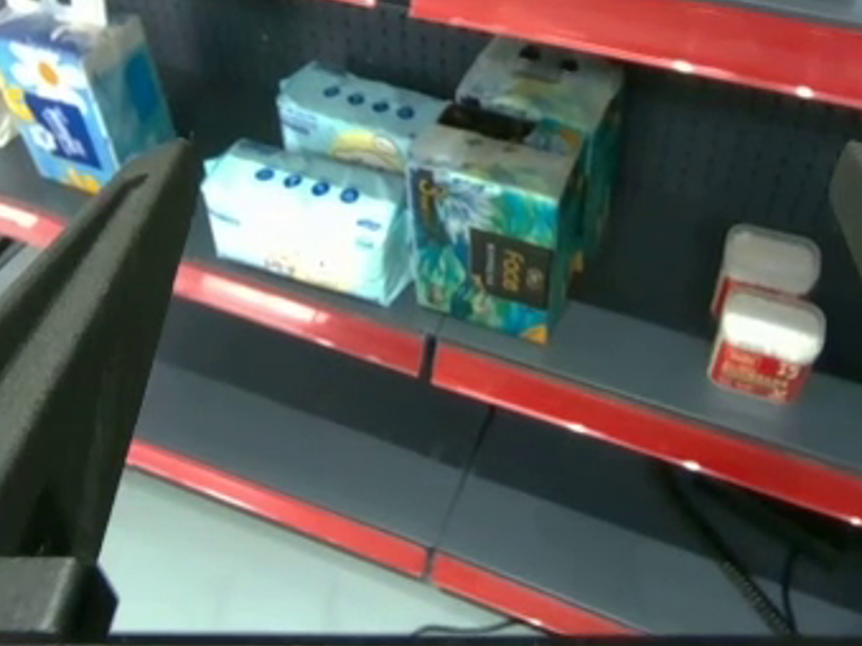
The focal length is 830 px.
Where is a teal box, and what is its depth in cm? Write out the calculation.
Position in the image: (77, 72)
Opposite edges: (16, 116), (148, 56)
Size in the image = sqrt((148 - 16)^2 + (116 - 56)^2) = 145 px
Real size: about 14.8 cm
Distance from the camera = focal length * real size / size in the image = 830 * 14.8 / 145 = 84.7 cm
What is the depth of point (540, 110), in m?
0.723
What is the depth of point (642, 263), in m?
0.852
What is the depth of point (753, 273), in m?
0.751
